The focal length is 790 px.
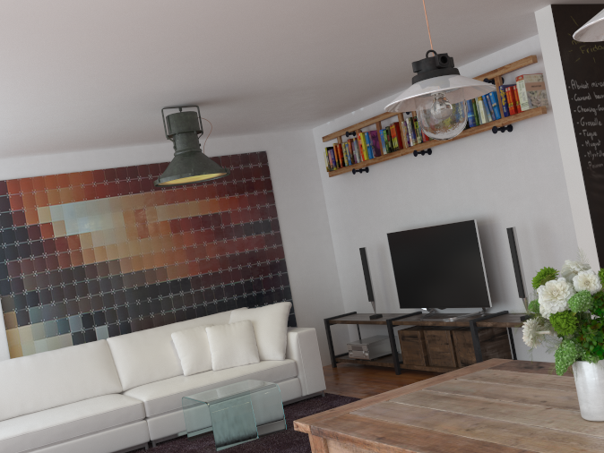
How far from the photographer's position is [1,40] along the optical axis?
369 centimetres

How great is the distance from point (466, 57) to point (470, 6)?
1.54m

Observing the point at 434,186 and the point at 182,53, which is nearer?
the point at 182,53

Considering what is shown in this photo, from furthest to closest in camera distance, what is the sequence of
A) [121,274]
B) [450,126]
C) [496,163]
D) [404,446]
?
[121,274], [496,163], [450,126], [404,446]

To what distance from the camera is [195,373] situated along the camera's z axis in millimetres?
6633

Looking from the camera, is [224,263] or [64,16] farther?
[224,263]

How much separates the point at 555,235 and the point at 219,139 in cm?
364

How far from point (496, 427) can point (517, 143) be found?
13.2 ft

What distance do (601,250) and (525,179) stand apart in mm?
1262

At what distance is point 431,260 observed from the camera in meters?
6.77

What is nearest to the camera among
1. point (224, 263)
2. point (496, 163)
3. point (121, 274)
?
point (496, 163)

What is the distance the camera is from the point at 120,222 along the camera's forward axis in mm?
7467

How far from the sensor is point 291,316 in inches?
323

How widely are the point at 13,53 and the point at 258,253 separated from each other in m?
4.44

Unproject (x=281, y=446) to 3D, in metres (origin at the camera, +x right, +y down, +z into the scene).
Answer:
(-0.13, 1.47, 5.34)

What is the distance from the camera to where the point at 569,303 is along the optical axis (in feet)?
6.95

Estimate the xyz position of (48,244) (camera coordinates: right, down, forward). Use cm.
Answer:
(-225, 16, 714)

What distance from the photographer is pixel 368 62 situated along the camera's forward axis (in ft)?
18.3

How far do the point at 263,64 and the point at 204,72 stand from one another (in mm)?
383

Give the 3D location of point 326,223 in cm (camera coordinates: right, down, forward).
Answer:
(27, -3, 853)

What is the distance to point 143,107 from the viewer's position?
5828 millimetres

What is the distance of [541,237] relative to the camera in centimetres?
588
